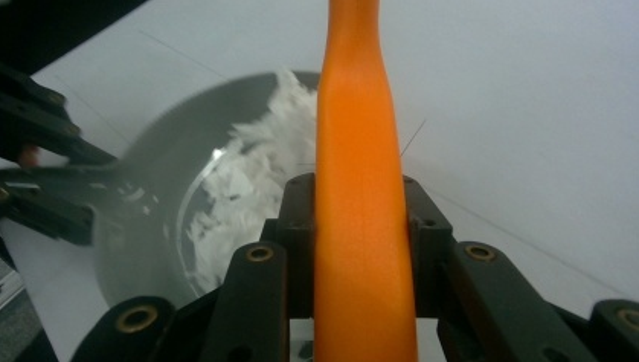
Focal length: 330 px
(1) how far the orange handle located at [362, 151] from the surface at [462, 96]
Solution: 157 mm
(2) What is the depth value of the orange handle located at [362, 151]?
Solution: 92 mm
(3) 100 mm — is the surface at [340, 219] closer than that to the camera? Yes or no?
Solution: yes
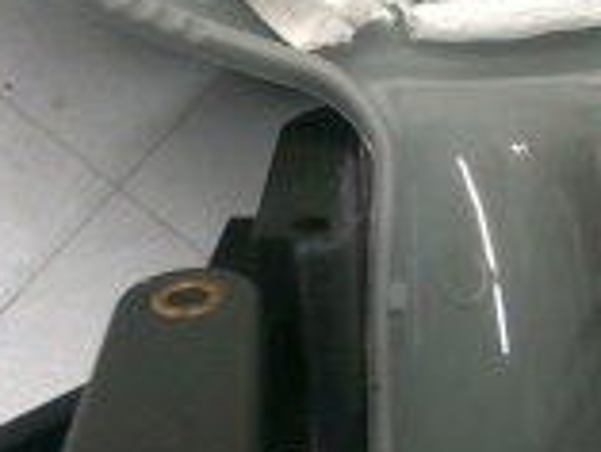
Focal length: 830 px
(4) how far the dustpan handle located at [491, 365] from the surface at [143, 327]
Solution: 34 mm
(5) What is the depth value of the dustpan handle located at [491, 365]?
Solution: 81 mm
(6) 60 mm — is the surface at [281, 113] closer than that to the camera? Yes or no?
Solution: no
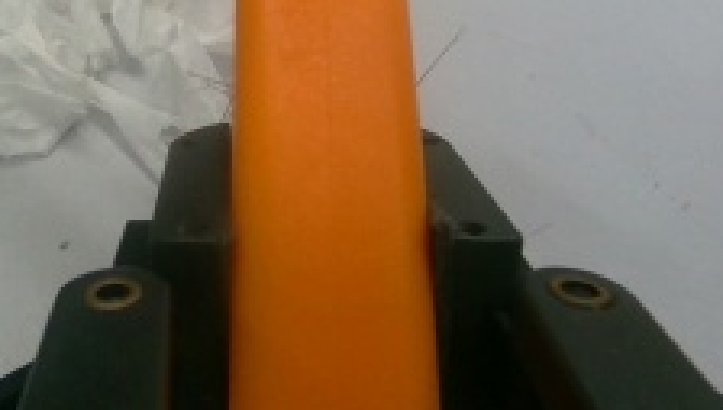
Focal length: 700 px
(7) how far the paper located at [43, 59] from the orange brush handle located at [330, 240]
Solution: 202 mm
(8) What is the depth value of the paper located at [43, 59]?
Solution: 237 mm
(9) 33 mm — is the surface at [488, 227] closer than that to the camera? Yes or no?
Solution: no
